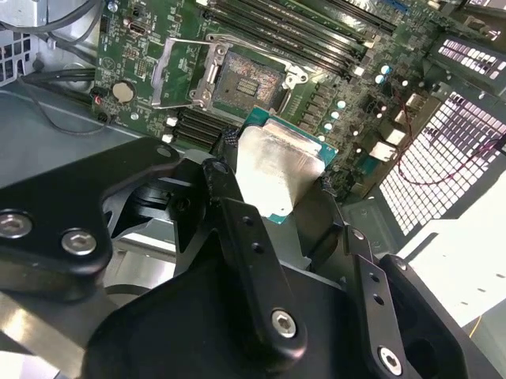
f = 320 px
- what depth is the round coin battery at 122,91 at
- The distance between the lens and the round coin battery at 122,91 is 308 millimetres.
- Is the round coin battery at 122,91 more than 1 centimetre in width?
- yes
